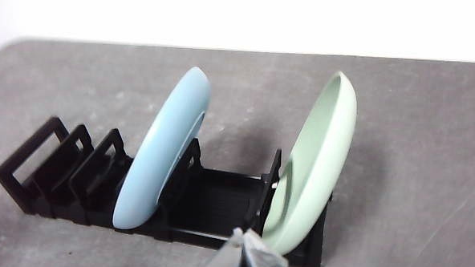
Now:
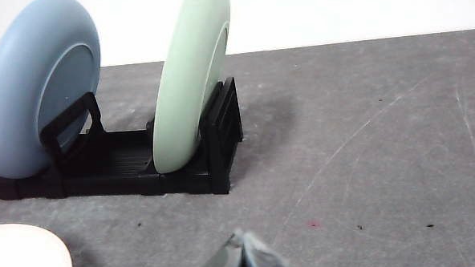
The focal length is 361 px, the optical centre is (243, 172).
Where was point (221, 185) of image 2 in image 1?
[314, 266]
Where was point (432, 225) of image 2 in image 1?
out of view
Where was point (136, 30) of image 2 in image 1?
[224, 17]
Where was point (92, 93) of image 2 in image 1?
[197, 138]
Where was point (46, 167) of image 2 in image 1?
[157, 214]
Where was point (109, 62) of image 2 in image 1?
[192, 45]
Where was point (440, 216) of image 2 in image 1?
out of view
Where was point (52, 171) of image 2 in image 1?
[163, 223]
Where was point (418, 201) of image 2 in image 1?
out of view
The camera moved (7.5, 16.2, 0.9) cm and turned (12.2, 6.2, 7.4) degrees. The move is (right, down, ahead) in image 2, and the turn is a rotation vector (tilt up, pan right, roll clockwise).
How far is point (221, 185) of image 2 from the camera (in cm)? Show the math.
Same point in image 1: (314, 266)
Lens distortion: small
With the camera's turn undone = (314, 266) rotated by (-12.2, -6.2, -7.4) degrees = (295, 343)
Disparity in y = 343 − 185 = 158 px
Pixels from centre = 343 − 172 = 171 px
Depth = (focal length × move down − pixels from centre × move ahead) / disparity = (361 × 16.2 − 171 × 0.9) / 158 = (5848.2 − 153.9) / 158 = 5694.3 / 158 = 36.0 cm
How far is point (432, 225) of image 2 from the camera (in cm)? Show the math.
Same point in image 1: out of view, so can't triangulate
Depth ≈ 28.7 cm
